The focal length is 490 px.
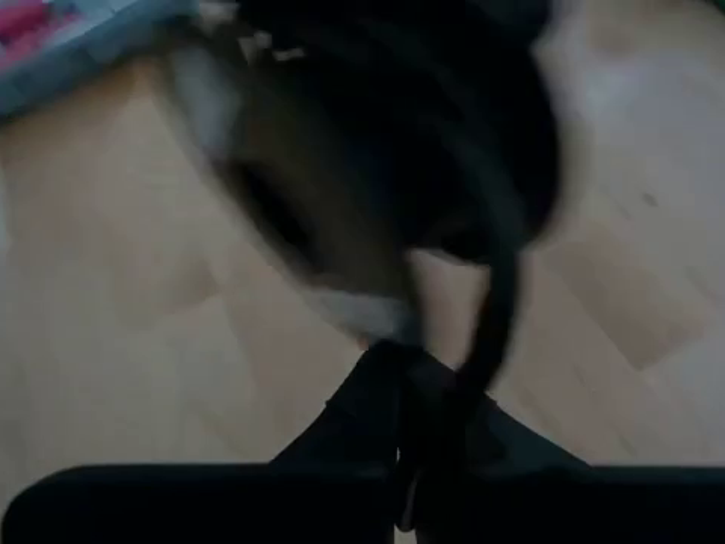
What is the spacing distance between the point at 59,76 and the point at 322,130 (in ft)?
0.95

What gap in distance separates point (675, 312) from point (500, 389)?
3.10 inches

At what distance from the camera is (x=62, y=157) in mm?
267

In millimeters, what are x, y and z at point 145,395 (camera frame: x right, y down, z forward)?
(-87, 49, 194)

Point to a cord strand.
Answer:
[491, 321]

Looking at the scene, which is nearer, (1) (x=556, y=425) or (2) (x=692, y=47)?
(1) (x=556, y=425)

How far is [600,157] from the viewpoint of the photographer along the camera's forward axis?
0.24m

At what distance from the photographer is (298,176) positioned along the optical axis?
0.09 metres

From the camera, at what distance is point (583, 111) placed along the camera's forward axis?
0.26 m

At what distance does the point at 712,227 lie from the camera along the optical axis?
0.22 metres

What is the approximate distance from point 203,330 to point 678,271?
0.660ft

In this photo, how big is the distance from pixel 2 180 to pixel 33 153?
0.02 m

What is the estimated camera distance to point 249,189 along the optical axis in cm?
9.6

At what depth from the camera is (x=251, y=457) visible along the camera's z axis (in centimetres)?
17.9

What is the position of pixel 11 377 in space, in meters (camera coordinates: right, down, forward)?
(-0.149, 0.044, 0.201)

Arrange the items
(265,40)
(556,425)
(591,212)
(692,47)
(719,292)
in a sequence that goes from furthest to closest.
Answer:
1. (692,47)
2. (591,212)
3. (719,292)
4. (556,425)
5. (265,40)

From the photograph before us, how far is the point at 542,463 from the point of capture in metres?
0.06

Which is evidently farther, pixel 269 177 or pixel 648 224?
pixel 648 224
